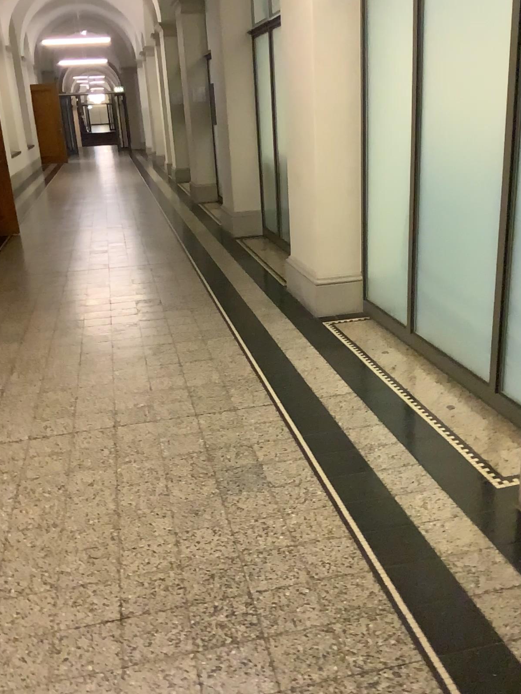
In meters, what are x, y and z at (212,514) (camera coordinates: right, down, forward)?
(-0.18, 0.64, 2.63)

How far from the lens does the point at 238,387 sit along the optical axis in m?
3.81

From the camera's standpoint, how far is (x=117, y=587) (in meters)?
2.26

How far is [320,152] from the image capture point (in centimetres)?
474

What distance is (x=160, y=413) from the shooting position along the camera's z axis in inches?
139

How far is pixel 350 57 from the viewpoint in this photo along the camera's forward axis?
4.44 meters

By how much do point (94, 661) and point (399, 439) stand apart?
5.45 feet

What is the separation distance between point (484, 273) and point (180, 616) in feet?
6.95

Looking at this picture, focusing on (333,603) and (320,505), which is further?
(320,505)

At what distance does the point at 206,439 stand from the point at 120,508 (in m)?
0.63

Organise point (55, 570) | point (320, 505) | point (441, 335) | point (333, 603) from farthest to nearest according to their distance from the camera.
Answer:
point (441, 335)
point (320, 505)
point (55, 570)
point (333, 603)

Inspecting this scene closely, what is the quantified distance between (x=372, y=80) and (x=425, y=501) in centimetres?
312

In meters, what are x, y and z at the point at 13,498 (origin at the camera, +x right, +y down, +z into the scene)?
(-1.00, 0.62, 2.83)

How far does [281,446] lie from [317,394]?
1.99ft

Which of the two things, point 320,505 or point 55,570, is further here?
point 320,505

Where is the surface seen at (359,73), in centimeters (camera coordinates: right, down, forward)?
(66, -181, 463)

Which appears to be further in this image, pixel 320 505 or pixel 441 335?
pixel 441 335

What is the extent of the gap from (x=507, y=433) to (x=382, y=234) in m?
2.07

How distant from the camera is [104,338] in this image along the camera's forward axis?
15.4 feet

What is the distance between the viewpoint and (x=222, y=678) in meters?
1.86

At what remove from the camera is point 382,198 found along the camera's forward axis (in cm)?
471

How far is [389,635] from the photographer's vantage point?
1972 mm

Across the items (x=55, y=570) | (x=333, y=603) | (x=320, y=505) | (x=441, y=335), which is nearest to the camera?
(x=333, y=603)
